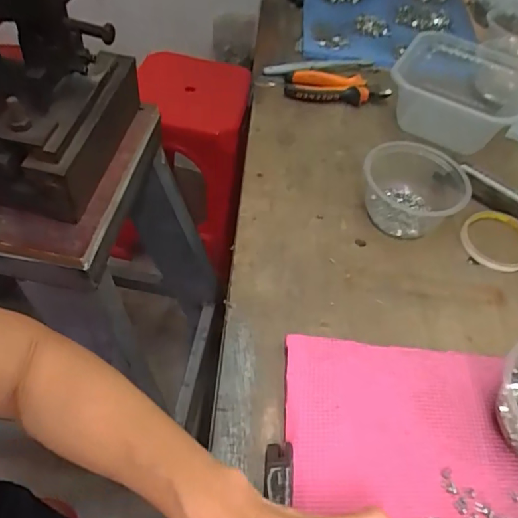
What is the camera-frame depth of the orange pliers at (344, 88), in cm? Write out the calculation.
Edge pixels: (285, 84), (392, 92)
Actual size across the line of sight ~ 15.5 cm
Size in pixels = sqrt((392 - 285)**2 + (92 - 84)**2) = 107 px
Focal length ~ 490 px
Distance from the camera = focal length * actual size / size in pixels = 490 * 15.5 / 107 = 71.0 cm
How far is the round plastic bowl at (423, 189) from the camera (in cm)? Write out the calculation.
Edge pixels: (364, 189), (471, 189)
Actual size across the line of sight ~ 12.3 cm
Size in pixels = 471 - 364 = 107 px
Distance from the camera = focal length * actual size / size in pixels = 490 * 12.3 / 107 = 56.3 cm
